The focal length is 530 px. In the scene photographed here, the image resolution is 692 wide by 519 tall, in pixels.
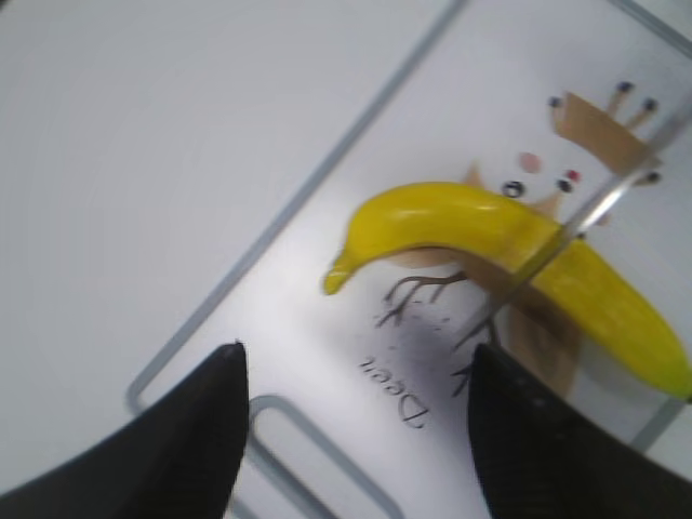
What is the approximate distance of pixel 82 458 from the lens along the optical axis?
0.073m

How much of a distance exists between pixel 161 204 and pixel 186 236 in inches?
1.00

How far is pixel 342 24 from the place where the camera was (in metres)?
0.319

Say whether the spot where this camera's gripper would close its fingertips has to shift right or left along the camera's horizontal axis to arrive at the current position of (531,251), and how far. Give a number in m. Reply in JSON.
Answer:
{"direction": "right", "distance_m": 0.089}

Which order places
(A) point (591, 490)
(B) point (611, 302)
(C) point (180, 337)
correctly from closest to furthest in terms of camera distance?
(A) point (591, 490) < (B) point (611, 302) < (C) point (180, 337)

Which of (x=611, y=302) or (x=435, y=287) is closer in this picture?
(x=611, y=302)

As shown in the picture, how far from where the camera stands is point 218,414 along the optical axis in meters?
0.093

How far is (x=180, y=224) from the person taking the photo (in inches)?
12.83

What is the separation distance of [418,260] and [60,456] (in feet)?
0.821

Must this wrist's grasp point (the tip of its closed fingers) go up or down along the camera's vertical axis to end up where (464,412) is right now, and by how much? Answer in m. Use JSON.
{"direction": "down", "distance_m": 0.061}

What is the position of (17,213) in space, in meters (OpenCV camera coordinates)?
(-0.211, -0.019, 0.341)

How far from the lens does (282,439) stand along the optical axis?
30.9 cm

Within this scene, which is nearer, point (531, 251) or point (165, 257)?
point (531, 251)

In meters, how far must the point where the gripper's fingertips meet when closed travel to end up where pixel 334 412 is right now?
0.194

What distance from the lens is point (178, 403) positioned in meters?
0.090

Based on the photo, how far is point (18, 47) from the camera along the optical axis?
347 mm

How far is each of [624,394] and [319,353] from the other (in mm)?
165

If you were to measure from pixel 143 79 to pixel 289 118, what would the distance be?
0.320 ft

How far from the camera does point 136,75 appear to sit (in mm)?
335

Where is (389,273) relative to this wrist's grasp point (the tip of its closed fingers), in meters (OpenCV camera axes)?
(0.021, -0.016, 0.183)

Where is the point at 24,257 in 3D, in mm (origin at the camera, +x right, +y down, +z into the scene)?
(-205, 9, 339)

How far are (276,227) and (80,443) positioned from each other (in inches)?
7.06

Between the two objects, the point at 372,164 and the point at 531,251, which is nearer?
the point at 531,251

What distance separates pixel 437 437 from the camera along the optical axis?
0.967 feet

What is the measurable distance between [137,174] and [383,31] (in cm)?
17.3

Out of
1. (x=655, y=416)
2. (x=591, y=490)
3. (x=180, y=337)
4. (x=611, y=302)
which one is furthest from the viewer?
(x=180, y=337)

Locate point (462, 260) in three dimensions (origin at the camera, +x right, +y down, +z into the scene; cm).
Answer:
(6.4, 0.9, 29.8)
